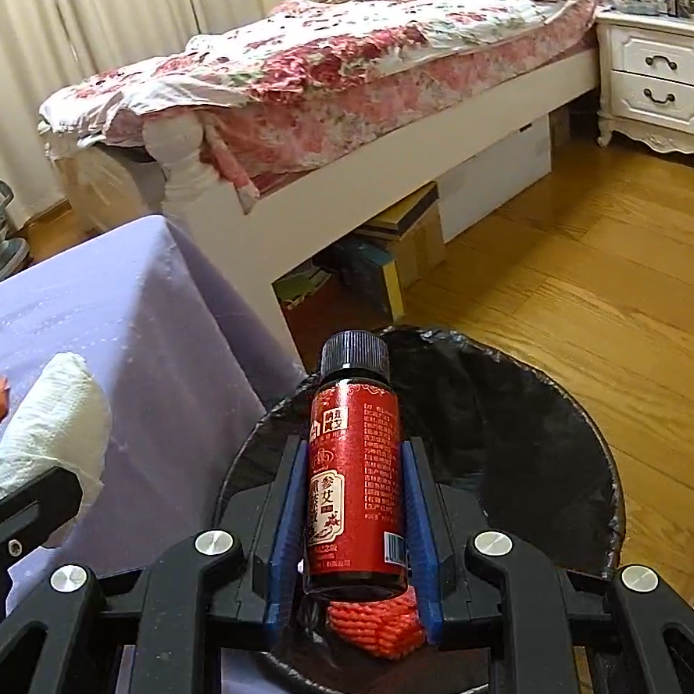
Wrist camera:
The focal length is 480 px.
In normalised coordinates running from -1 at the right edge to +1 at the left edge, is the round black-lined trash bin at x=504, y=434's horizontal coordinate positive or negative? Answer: Negative
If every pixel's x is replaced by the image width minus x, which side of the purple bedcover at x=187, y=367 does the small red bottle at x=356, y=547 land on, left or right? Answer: Left
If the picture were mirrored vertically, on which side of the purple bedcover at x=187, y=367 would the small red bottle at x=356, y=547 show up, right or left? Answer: Right
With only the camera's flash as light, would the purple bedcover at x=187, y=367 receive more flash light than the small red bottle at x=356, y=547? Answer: No
